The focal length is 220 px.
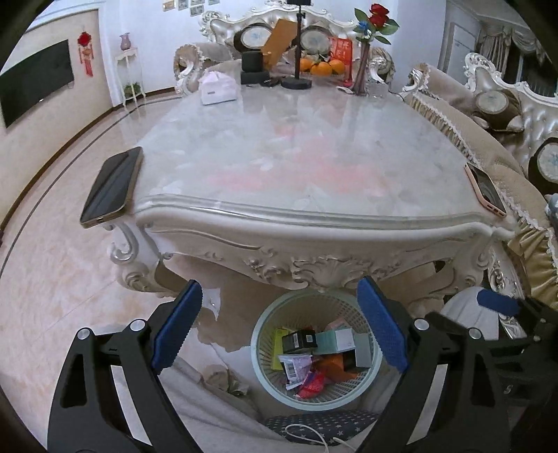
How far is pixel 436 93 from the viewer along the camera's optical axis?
0.96 m

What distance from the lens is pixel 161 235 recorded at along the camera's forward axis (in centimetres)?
30.2

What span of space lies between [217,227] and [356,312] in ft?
1.13

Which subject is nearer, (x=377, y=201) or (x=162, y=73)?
(x=377, y=201)

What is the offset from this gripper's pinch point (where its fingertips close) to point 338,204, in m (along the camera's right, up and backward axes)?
(0.062, 0.058, -0.084)

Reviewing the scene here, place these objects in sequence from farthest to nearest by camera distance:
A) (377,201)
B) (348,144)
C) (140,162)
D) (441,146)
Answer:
(441,146), (348,144), (140,162), (377,201)

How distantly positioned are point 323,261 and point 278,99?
415 millimetres

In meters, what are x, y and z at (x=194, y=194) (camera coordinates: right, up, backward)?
(-0.092, 0.035, -0.220)

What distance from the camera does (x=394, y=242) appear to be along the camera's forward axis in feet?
0.69

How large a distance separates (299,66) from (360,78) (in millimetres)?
206

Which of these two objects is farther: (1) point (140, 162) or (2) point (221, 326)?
(2) point (221, 326)

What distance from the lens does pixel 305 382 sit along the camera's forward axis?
1.073ft

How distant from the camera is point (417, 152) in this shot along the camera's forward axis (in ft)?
1.05

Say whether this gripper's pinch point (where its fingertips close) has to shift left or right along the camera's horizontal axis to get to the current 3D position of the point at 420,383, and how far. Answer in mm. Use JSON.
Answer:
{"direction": "right", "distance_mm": 42}

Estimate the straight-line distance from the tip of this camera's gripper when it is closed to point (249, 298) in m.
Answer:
0.56

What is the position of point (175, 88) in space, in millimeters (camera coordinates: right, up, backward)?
(-812, 1099, -1292)

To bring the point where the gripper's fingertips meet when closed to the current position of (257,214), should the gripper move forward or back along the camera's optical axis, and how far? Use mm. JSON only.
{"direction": "forward", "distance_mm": 78}

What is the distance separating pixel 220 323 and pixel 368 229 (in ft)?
1.81

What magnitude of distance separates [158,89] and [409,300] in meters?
3.85

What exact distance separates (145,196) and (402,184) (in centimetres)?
32.5

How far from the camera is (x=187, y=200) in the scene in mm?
216

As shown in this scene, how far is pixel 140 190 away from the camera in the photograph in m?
0.23

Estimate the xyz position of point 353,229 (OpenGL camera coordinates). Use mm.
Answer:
(74, -2, -204)

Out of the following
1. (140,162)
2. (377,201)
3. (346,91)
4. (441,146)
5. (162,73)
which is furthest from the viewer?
(162,73)

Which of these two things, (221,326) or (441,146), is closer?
(441,146)

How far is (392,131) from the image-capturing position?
372mm

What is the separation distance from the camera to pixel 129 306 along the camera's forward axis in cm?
58.0
